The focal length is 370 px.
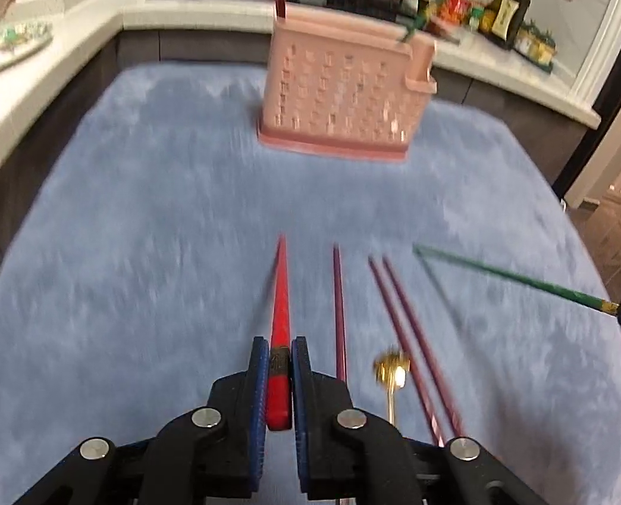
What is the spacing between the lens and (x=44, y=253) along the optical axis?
0.253 meters

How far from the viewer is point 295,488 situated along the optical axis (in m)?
0.198

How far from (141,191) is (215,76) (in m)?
0.262

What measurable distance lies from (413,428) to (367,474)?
209mm

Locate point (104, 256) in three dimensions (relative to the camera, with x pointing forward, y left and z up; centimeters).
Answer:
(26.8, 16.8, -0.3)

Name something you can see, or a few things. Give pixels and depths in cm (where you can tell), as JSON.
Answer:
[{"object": "blue mat", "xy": [159, 233], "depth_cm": 29.4}, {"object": "red chopstick", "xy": [278, 306]}, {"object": "pink basket", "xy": [341, 93], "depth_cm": 35.4}]

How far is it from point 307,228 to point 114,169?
20.6 centimetres

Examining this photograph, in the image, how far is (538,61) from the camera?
36.57 inches

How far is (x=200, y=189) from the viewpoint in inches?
13.17

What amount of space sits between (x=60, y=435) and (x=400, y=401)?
0.788 ft

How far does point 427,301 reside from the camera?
0.310 m

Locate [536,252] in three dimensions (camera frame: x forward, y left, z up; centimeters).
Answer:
(39.1, -28.1, 0.0)

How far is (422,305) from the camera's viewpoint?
30.5cm

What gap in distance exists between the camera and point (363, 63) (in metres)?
0.324

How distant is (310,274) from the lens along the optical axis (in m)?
0.301

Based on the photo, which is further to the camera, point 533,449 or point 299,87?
point 299,87

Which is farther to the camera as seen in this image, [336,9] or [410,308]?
[336,9]
